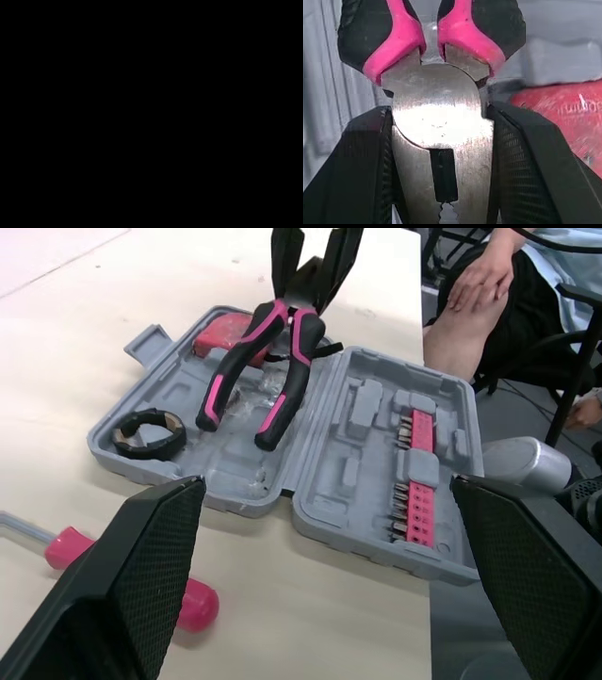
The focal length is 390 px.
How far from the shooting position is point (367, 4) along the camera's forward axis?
3.40 inches

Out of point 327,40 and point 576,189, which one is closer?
point 576,189

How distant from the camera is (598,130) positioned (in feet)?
0.534

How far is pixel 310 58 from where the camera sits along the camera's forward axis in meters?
0.160

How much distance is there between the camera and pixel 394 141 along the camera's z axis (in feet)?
0.277

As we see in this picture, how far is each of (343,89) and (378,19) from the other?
0.269 ft

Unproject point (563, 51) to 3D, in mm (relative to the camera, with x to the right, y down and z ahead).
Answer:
(46, -25, 167)

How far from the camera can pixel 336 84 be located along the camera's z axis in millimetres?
161

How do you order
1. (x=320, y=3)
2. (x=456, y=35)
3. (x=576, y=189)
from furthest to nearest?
(x=320, y=3)
(x=456, y=35)
(x=576, y=189)

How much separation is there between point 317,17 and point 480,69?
9.9 cm

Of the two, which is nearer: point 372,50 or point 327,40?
point 372,50

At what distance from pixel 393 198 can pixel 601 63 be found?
11.7 cm

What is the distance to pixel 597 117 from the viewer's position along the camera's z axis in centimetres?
16.2

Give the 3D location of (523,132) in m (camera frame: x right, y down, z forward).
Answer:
(0.013, 0.004, 0.076)

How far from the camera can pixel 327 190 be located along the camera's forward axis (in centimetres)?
6.6

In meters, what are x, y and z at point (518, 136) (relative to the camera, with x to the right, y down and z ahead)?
(0.012, 0.005, 0.076)

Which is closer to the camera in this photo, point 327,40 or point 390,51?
point 390,51

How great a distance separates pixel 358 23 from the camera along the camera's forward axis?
86 mm

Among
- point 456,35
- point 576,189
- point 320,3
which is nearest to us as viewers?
point 576,189

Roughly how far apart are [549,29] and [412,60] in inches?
3.84

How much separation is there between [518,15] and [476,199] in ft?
0.142

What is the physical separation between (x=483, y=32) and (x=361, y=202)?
1.83 inches

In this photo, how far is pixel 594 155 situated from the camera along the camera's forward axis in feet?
0.535
